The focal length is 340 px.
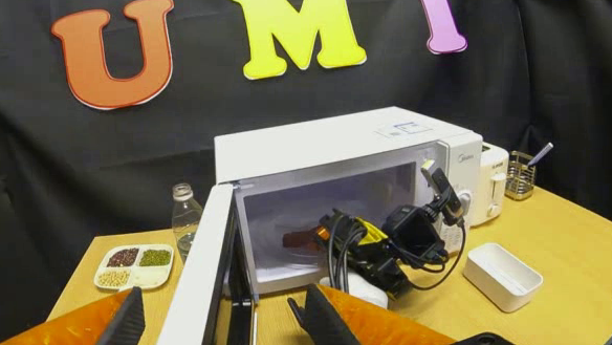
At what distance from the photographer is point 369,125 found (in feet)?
1.945

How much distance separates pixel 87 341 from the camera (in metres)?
0.085

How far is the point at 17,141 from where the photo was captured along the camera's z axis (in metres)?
0.566

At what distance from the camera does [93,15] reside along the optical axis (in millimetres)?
577

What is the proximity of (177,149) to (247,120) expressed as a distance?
18.7cm

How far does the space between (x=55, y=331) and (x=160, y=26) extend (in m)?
0.765

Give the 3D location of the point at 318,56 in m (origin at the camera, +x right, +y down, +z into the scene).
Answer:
(0.041, -0.335, 0.812)

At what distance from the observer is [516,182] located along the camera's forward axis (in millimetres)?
681

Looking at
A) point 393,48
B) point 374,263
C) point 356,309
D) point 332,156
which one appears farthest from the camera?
point 393,48

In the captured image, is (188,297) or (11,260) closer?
(188,297)

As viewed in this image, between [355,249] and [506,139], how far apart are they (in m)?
1.000

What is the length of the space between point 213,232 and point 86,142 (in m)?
0.563

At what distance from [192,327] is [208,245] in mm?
104

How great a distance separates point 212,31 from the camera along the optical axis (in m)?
0.703

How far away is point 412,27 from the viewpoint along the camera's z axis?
2.817ft

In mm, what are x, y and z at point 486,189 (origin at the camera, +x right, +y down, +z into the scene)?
(352, 42, 578)

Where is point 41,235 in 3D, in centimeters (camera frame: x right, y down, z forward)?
(-65.7, 20.3, 64.4)

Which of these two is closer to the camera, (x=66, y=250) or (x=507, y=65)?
(x=66, y=250)

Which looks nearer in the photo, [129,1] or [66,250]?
[129,1]

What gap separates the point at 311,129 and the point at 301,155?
0.171 m

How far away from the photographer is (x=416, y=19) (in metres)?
0.854

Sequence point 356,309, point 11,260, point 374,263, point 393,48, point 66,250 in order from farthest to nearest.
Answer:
1. point 393,48
2. point 66,250
3. point 11,260
4. point 374,263
5. point 356,309

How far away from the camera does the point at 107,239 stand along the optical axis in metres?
0.648
